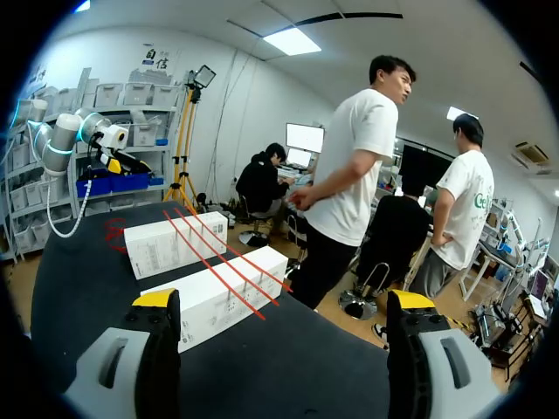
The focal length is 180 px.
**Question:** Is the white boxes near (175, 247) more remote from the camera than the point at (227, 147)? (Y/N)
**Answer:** N.

